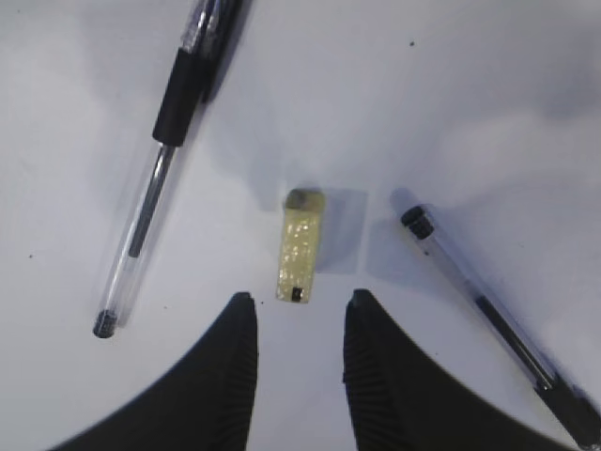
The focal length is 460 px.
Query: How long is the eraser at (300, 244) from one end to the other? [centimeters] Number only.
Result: 3.7
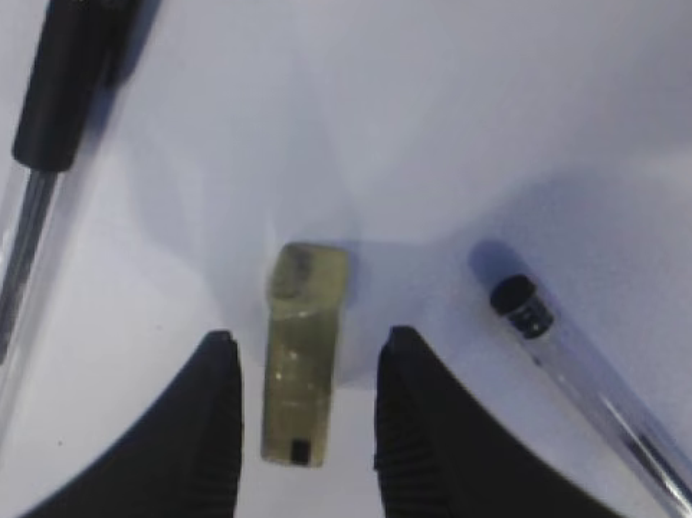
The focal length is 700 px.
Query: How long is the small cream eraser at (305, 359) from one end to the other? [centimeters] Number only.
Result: 3.8
